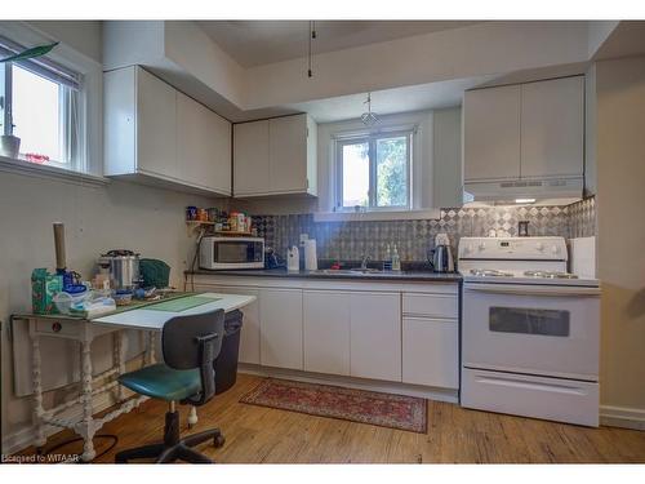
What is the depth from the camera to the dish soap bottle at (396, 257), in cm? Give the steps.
Edges: (396, 244), (396, 271)
Physical size parallel to the image plane ≈ 22.8 cm
Size in the image = 271 − 244 = 27 px
Focal length ≈ 320 px
Depth = focal length × physical size / size in the image = 320 × 22.8 / 27 = 270.2 cm
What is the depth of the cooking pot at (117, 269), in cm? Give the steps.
Edges: (99, 269), (139, 269)
Physical size parallel to the image plane ≈ 26.2 cm
Size in the image = 139 − 99 = 40 px
Depth = focal length × physical size / size in the image = 320 × 26.2 / 40 = 209.6 cm
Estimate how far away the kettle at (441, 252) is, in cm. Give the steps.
Edges: (439, 232), (444, 272)
Physical size parallel to the image plane ≈ 32.0 cm
Size in the image = √((444 − 439)² + (272 − 232)²) = 40 px
Depth = focal length × physical size / size in the image = 320 × 32.0 / 40 = 256.0 cm
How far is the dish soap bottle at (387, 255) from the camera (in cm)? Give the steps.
Edges: (388, 243), (387, 270)
Physical size parallel to the image plane ≈ 24.0 cm
Size in the image = √((388 − 387)² + (270 − 243)²) = 27 px
Depth = focal length × physical size / size in the image = 320 × 24.0 / 27 = 284.4 cm
